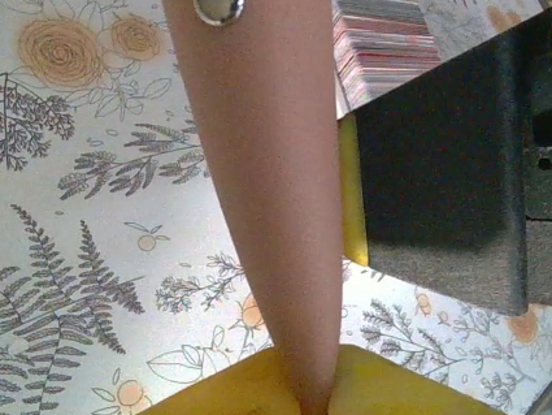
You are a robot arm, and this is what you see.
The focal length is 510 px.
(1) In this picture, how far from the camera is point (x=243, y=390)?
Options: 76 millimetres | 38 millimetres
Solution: 76 millimetres
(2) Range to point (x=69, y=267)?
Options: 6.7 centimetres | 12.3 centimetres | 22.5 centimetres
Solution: 22.5 centimetres
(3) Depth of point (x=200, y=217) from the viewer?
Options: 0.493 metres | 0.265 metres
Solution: 0.265 metres
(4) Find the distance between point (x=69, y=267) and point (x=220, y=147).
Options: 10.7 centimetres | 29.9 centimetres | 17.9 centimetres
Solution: 17.9 centimetres
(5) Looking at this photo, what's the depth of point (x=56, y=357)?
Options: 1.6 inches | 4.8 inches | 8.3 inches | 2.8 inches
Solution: 8.3 inches
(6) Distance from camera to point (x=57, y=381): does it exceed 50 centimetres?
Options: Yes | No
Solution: No
